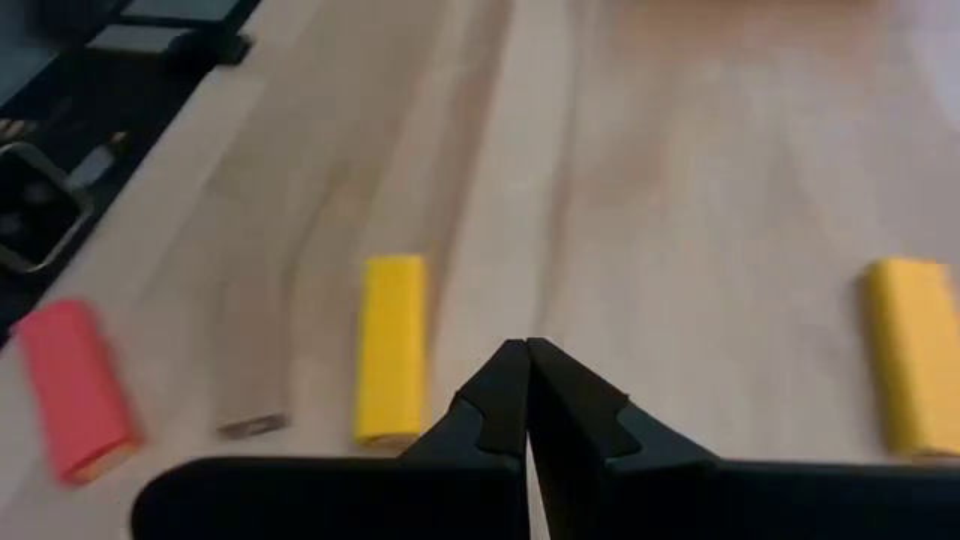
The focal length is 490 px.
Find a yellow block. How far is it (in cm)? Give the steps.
Position in the image: (392, 344)
Endpoints: (387, 444), (399, 255)
Apparent size = √((399 − 387)² + (444 − 255)²) = 189 px
Actual size ≈ 7.4 cm
Depth = focal length × actual size / apparent size = 490 × 7.4 / 189 = 19.2 cm
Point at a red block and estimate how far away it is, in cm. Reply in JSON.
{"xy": [77, 387], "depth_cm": 17.9}
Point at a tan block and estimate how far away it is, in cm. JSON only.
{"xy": [257, 368], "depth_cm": 18.7}
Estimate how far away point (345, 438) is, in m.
0.177
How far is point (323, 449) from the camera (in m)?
0.176
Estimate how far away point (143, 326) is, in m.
0.208
